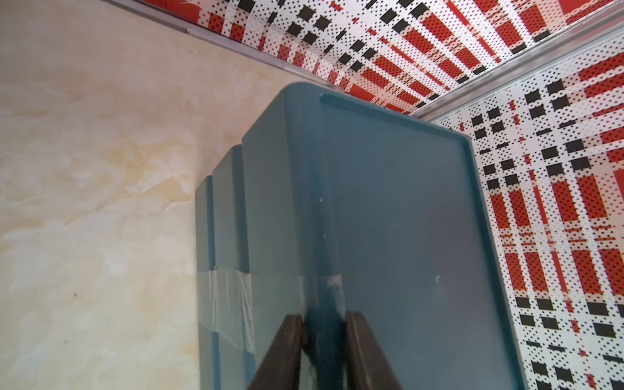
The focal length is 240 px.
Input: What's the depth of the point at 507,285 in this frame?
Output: roughly 49.3 cm
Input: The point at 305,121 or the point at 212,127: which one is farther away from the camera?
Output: the point at 212,127
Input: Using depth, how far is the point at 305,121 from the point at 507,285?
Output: roughly 59.6 cm
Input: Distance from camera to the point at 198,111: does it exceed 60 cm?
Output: no
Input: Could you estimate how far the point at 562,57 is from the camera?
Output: roughly 41.6 cm
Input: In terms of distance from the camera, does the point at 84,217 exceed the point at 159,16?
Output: no
